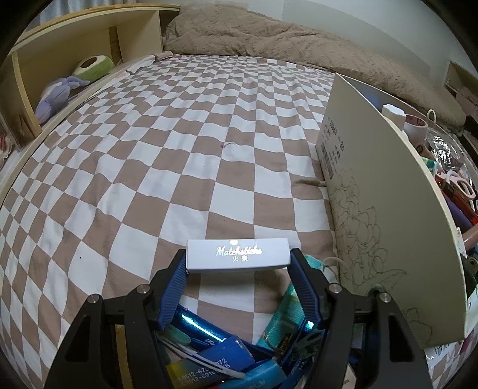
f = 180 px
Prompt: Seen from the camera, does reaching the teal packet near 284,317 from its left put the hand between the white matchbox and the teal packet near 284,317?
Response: yes

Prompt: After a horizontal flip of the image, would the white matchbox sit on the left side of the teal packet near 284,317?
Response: no

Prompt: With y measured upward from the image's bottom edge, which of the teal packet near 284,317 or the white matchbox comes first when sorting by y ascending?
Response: the teal packet

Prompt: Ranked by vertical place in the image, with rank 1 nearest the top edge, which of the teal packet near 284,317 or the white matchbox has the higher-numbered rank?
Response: the teal packet

